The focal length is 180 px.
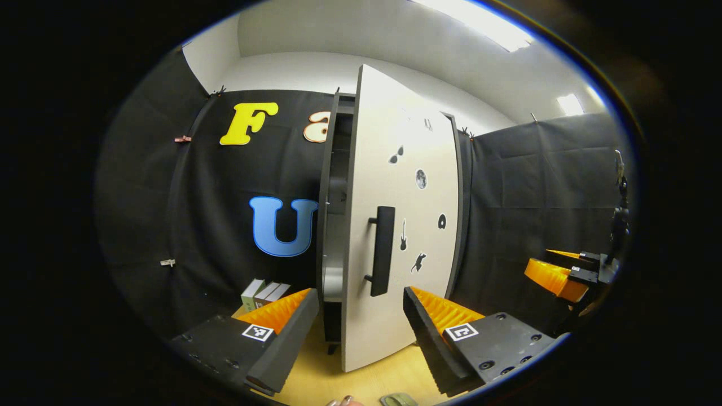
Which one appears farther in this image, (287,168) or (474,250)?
(474,250)

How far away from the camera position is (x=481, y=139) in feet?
3.39

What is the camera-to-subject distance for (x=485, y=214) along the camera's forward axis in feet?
3.07

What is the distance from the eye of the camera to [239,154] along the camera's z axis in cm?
71.4

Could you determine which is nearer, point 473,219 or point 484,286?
point 484,286

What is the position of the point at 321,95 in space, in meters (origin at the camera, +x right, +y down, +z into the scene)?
(-0.234, -0.778, 0.914)

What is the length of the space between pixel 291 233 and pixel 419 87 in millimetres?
1576

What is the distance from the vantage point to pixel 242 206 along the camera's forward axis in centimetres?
71.4

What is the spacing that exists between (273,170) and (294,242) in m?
0.41

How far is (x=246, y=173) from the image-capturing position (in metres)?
0.73

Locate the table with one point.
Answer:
[366,377]

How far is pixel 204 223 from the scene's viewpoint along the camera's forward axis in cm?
63.0

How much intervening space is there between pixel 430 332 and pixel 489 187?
3.976 feet

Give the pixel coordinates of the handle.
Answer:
(382, 250)

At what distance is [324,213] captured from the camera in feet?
1.37

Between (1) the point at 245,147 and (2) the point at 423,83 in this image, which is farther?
(2) the point at 423,83

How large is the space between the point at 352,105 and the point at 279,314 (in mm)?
584

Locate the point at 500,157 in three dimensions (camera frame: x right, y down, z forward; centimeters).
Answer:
(93.6, -36.6, 89.2)

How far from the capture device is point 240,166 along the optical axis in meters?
0.72
